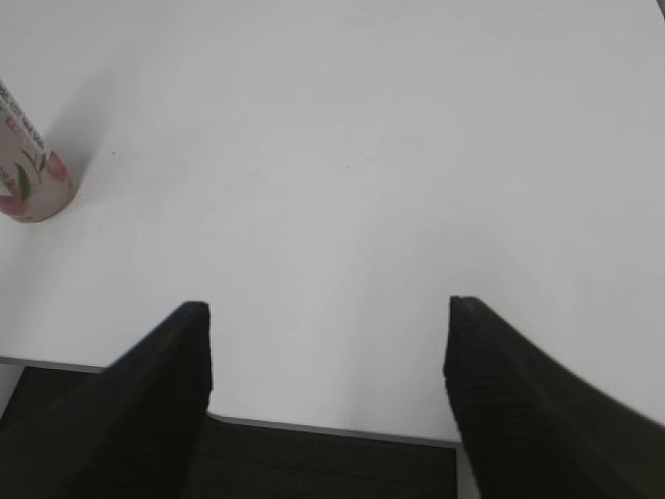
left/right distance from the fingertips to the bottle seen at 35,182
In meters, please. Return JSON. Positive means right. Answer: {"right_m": -0.227}
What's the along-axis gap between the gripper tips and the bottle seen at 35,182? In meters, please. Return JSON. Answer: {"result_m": 0.291}
